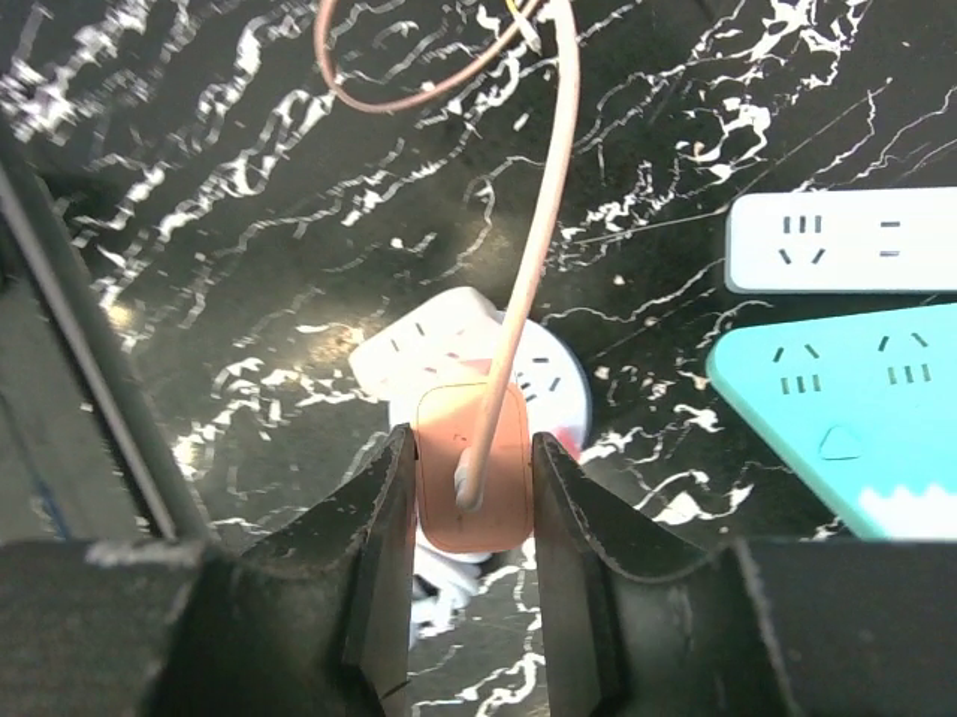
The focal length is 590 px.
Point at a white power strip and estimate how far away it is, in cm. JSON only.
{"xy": [862, 239], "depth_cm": 25.4}
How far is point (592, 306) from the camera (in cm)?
30.9
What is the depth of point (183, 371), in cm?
37.1
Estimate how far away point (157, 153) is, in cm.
37.5
